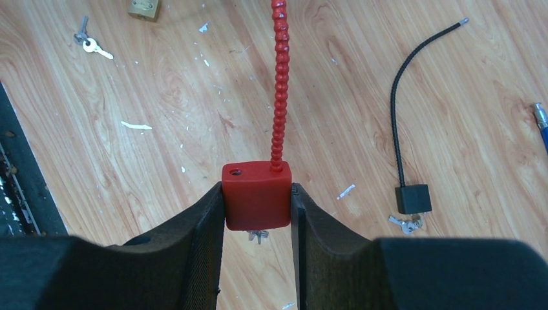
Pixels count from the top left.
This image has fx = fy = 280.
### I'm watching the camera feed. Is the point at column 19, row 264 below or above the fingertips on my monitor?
Below.

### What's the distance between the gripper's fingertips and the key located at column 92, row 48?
~0.289 meters.

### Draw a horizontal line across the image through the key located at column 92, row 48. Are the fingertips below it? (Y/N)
Y.

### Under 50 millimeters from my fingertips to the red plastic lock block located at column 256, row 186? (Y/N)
Y.

